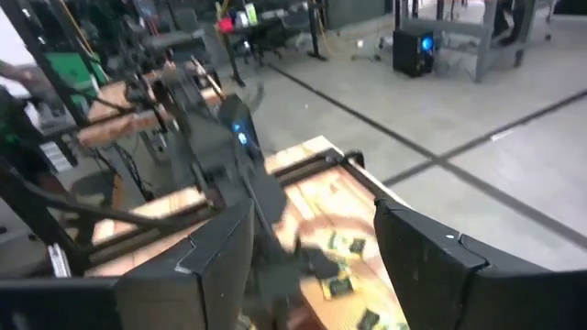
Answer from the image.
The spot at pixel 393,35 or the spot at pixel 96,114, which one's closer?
Checking the spot at pixel 96,114 against the spot at pixel 393,35, the one with less depth is the spot at pixel 96,114.
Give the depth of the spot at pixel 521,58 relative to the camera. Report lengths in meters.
From the viewpoint of this photo, the spot at pixel 521,58 is 3.20 meters away.
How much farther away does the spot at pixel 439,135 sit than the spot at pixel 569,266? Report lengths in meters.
Behind the spot at pixel 569,266, at a greater camera distance, sits the spot at pixel 439,135, by 1.04 meters.
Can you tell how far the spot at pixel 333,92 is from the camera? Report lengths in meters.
From the lens, the spot at pixel 333,92 is about 3.56 meters away.
